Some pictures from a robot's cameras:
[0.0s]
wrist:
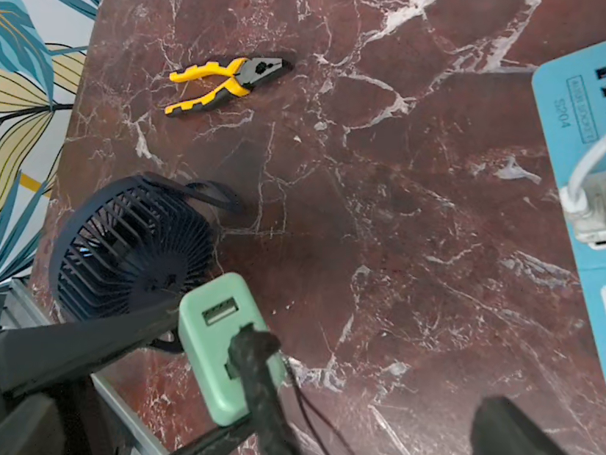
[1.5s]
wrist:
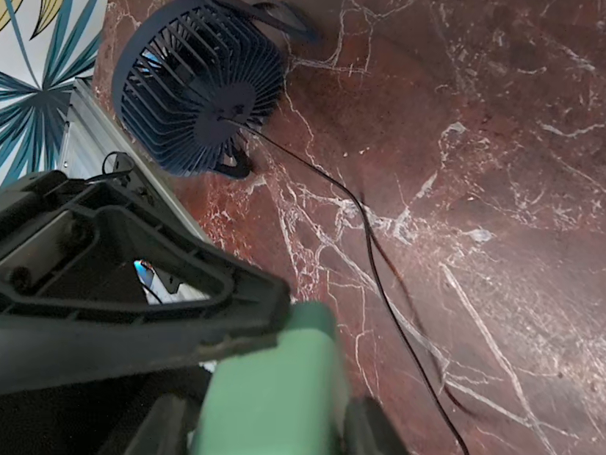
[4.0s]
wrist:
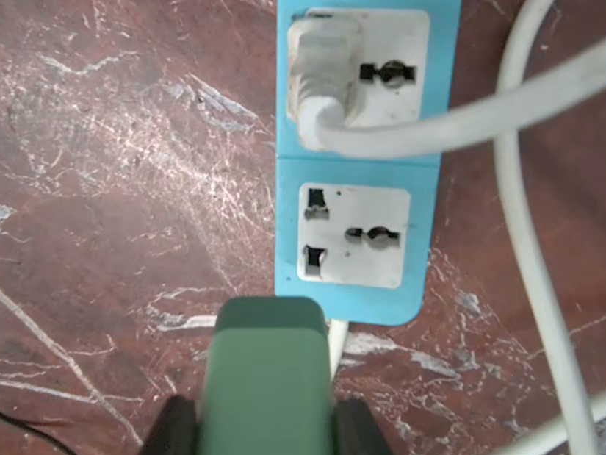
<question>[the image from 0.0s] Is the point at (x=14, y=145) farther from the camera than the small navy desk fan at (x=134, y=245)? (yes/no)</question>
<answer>yes</answer>
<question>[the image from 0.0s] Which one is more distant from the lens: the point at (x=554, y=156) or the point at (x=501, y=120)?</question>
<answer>point at (x=501, y=120)</answer>
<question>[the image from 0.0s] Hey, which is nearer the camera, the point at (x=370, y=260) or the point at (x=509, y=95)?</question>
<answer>point at (x=509, y=95)</answer>
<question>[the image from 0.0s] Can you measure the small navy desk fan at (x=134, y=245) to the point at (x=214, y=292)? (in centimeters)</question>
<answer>23.5</answer>
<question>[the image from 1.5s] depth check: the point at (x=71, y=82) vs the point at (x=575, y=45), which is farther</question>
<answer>point at (x=71, y=82)</answer>
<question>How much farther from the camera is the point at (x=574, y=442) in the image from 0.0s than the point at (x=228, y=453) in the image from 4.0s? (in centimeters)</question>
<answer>20.4</answer>
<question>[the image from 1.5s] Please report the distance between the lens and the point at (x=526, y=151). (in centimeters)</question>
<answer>29.4</answer>
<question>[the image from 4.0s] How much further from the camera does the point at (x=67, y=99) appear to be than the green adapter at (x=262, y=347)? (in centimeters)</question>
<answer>6.8</answer>
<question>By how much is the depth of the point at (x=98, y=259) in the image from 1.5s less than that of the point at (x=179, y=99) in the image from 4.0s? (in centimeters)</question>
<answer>3.3</answer>
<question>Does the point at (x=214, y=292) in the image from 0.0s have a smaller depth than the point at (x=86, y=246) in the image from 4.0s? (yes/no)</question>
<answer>yes</answer>
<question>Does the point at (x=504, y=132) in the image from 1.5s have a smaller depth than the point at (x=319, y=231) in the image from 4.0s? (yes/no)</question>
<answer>no</answer>
